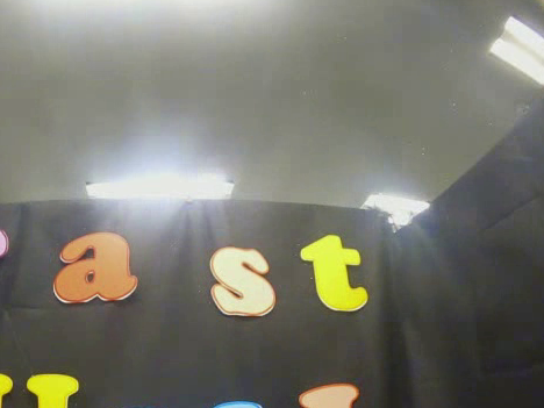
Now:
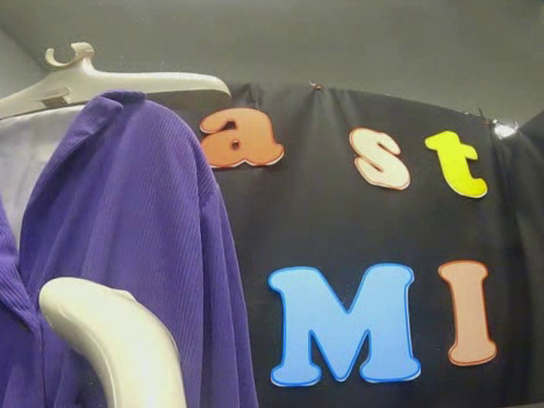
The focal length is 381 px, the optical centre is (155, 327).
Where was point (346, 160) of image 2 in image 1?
[204, 288]
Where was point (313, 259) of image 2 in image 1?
[159, 398]
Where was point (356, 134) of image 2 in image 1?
[219, 255]
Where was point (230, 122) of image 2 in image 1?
[89, 250]
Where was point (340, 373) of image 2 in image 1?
out of view
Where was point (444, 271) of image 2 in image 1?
[306, 399]
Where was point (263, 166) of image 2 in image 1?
[114, 301]
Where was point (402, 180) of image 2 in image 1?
[265, 304]
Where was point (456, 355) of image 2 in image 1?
out of view
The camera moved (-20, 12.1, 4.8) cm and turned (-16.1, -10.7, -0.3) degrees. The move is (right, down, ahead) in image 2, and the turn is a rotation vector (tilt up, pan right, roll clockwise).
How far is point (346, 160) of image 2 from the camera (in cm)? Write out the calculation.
Match in image 1: (204, 288)
Lens distortion: too large to triangulate
Depth ≈ 81.6 cm
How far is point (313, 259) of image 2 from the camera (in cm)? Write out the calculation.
Match in image 1: (159, 398)
Lens distortion: too large to triangulate
Depth ≈ 80.9 cm
